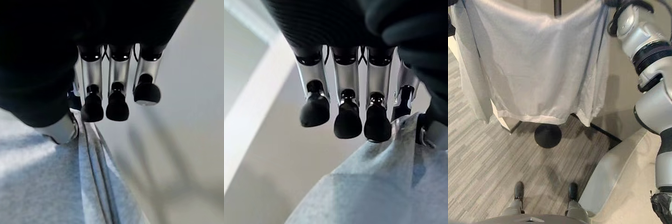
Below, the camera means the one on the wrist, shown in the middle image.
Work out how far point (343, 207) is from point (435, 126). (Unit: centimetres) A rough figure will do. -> about 7 cm
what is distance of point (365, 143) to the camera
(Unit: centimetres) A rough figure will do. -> about 14 cm
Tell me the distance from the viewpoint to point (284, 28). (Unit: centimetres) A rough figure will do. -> about 9 cm
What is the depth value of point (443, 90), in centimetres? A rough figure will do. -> about 6 cm
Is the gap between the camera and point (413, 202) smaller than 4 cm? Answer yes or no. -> no
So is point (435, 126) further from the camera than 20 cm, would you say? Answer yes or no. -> no
